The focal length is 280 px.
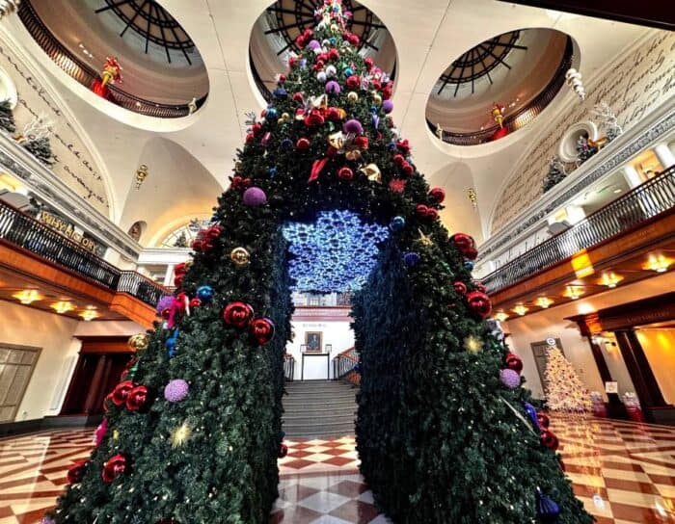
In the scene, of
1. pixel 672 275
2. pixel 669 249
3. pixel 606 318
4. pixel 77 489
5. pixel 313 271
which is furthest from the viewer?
pixel 606 318

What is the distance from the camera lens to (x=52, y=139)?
7.30m

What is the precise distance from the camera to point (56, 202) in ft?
23.3

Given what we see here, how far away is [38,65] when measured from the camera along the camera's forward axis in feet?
23.1

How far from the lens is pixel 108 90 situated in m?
8.80

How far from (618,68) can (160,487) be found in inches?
458

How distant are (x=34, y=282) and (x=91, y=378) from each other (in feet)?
13.7

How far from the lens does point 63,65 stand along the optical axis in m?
7.65

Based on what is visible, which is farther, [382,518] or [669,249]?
[669,249]

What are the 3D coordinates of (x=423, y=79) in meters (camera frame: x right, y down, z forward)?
(2.61, -5.53, 8.42)

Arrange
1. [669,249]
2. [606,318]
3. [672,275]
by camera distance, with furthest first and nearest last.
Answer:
[606,318] > [672,275] > [669,249]

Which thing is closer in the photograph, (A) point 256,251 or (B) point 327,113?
(A) point 256,251

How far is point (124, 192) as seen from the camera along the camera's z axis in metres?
9.49

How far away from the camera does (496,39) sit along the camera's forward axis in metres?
9.63

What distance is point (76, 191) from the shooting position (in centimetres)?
798

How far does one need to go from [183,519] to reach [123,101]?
11903 millimetres

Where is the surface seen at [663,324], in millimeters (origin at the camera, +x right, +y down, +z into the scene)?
(7230, 1378, 6160)

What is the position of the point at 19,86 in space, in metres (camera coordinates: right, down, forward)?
(-7.48, -4.14, 6.55)

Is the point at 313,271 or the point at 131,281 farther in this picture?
the point at 131,281

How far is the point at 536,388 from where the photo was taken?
845 centimetres

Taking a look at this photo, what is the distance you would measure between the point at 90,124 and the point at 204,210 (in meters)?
4.42

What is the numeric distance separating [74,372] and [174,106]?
8.83 meters

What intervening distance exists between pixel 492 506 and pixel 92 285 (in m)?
8.33
